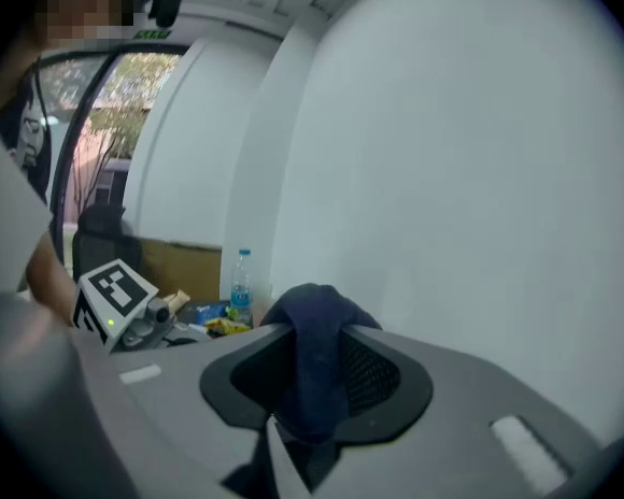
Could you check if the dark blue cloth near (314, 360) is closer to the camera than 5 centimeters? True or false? false
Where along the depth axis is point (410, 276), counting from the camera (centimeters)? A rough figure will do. 18 centimeters
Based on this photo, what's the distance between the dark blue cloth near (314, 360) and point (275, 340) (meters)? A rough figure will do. 0.03 meters
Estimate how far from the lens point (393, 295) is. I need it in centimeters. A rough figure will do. 20 centimeters
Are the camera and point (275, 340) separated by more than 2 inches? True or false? true
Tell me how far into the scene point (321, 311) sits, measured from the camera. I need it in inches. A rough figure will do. 4 inches
